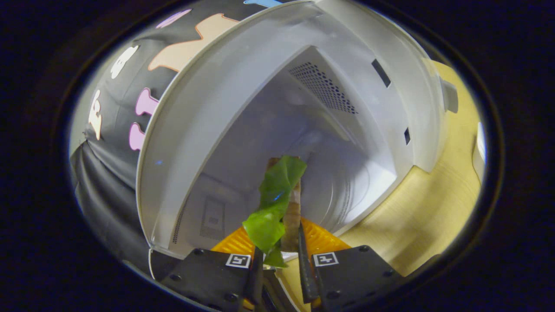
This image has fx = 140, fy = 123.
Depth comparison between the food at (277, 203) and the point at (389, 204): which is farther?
point at (389, 204)

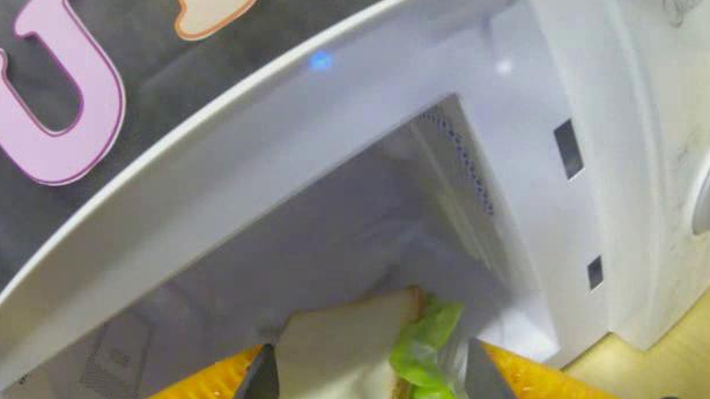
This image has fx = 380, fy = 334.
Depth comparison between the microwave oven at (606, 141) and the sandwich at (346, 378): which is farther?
sandwich

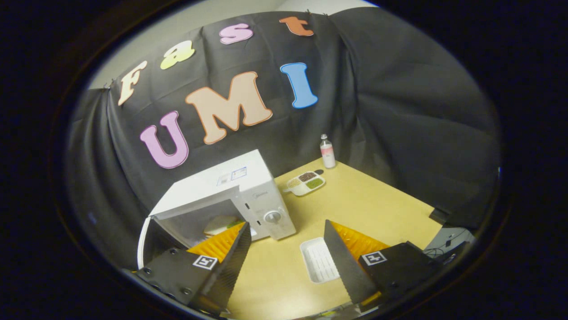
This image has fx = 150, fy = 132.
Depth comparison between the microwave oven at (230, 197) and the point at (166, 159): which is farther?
point at (166, 159)

